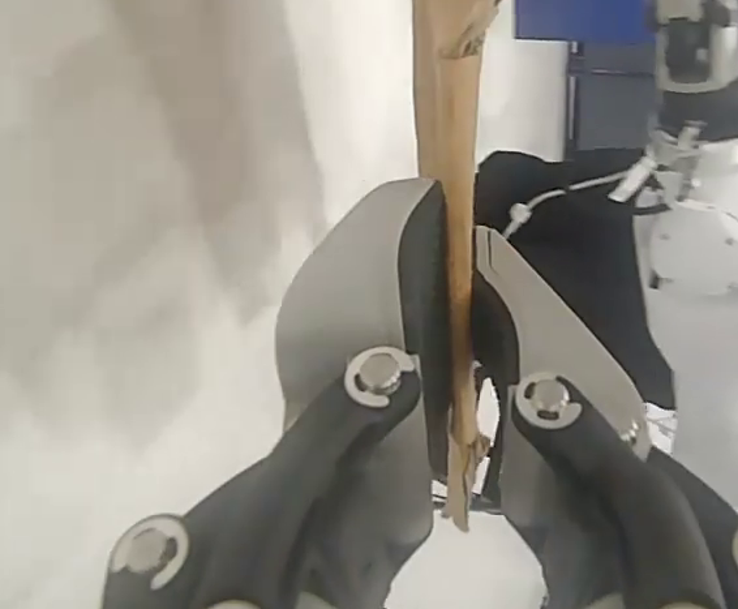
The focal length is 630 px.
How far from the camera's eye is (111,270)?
186 mm

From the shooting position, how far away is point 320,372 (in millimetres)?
104

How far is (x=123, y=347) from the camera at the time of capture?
19.6cm

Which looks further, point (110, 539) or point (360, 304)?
point (110, 539)

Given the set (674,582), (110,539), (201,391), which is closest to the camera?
(674,582)

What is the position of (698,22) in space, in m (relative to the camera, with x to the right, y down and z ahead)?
(0.184, -0.158, 0.314)

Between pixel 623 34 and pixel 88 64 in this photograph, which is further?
pixel 623 34

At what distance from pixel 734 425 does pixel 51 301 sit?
58.1cm

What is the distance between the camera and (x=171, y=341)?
214 mm

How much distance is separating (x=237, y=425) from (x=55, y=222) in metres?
0.116

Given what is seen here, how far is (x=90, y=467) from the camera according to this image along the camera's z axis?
192mm

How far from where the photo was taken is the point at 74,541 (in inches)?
7.51

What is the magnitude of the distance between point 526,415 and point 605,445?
0.012 meters

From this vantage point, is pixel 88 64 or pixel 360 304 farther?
pixel 88 64

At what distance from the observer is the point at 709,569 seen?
68mm

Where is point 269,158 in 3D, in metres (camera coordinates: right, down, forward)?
(-0.038, -0.057, 0.245)

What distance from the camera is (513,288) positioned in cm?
11.7

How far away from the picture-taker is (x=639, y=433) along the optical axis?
87 mm

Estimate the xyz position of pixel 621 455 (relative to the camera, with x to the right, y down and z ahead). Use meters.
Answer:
(0.033, 0.020, 0.080)

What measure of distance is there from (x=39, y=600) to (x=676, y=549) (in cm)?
17.4

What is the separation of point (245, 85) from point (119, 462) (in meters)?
0.130

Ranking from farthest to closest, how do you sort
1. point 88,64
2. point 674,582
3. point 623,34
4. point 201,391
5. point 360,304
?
point 623,34, point 201,391, point 88,64, point 360,304, point 674,582

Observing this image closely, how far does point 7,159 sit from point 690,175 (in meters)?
0.387
